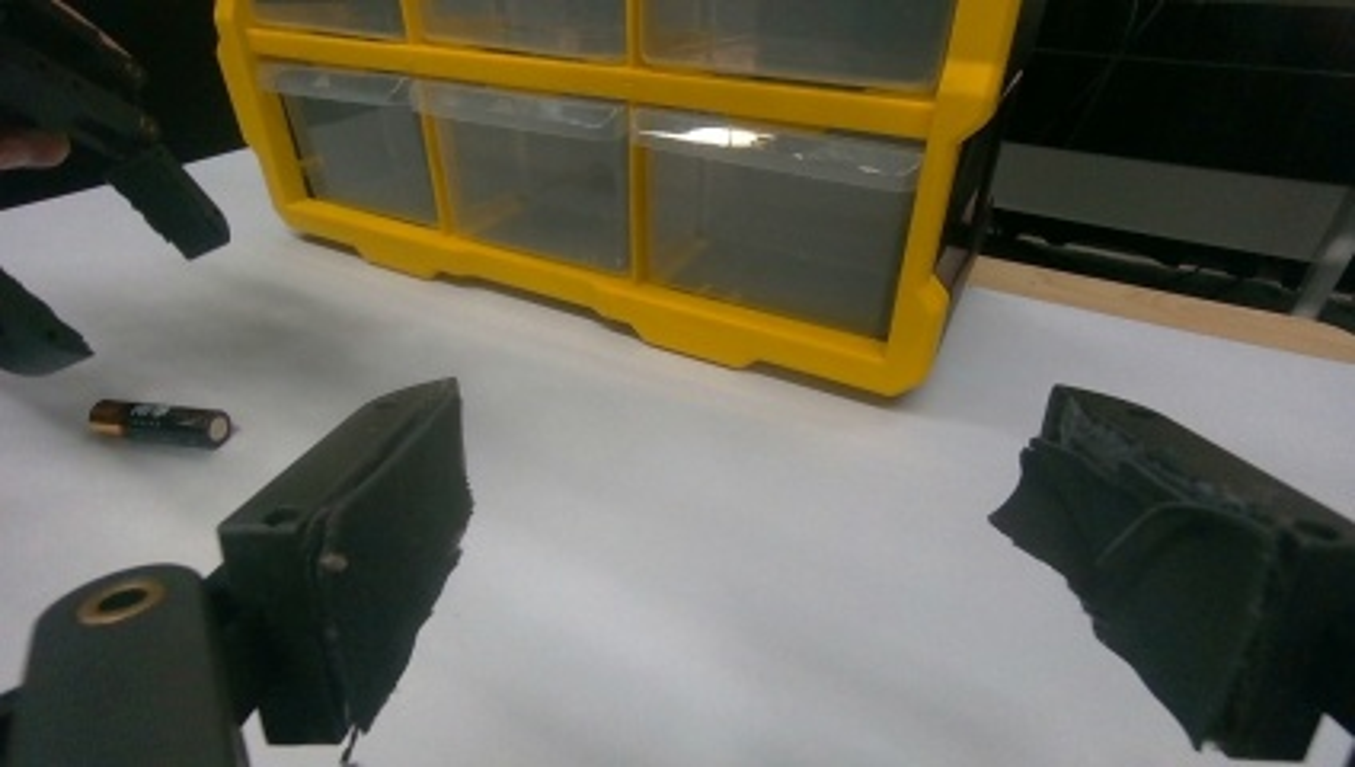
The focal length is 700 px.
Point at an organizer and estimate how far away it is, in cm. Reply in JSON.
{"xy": [768, 337], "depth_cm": 29.4}
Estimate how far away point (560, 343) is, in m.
0.331
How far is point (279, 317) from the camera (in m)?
0.348
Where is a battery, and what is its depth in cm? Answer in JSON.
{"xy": [161, 423], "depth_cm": 25.7}
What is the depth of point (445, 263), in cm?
37.2
